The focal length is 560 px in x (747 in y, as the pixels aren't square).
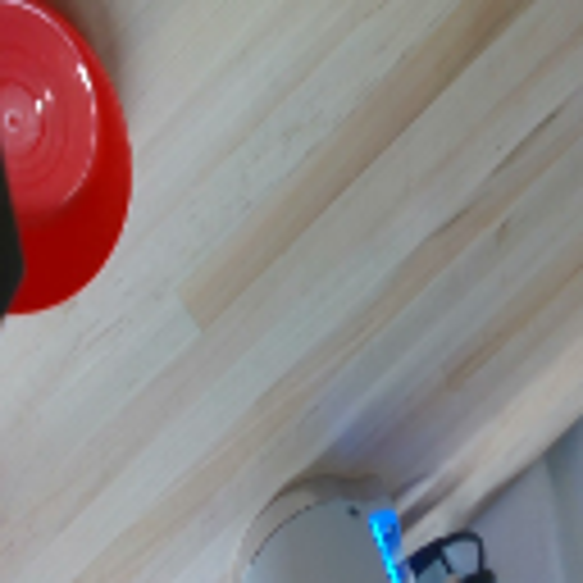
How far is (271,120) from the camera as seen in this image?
1.170 ft

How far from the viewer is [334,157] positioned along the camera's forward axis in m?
0.38

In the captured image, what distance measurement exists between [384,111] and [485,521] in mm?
409

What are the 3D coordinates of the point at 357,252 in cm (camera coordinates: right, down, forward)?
(5.0, -2.1, 42.4)

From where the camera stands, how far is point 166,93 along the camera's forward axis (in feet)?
1.08

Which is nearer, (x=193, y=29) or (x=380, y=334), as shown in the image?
(x=193, y=29)

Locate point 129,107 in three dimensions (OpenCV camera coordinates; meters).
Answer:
(-0.093, -0.079, 0.325)

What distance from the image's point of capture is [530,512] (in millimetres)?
623

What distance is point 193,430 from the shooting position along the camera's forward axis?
0.44 metres

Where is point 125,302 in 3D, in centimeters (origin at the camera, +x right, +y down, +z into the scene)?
(-11.1, 0.6, 37.6)

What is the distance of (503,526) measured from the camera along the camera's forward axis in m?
0.63

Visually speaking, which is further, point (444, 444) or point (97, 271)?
point (444, 444)

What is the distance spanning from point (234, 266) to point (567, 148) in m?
0.27

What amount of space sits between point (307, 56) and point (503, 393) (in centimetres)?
34.3

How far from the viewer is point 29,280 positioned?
12.72 inches

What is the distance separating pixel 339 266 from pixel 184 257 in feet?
0.39

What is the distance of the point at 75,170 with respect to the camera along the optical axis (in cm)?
32.8

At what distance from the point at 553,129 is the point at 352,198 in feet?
0.55

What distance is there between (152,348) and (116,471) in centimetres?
8.9

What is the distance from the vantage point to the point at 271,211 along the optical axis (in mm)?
384

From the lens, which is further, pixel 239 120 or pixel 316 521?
pixel 316 521
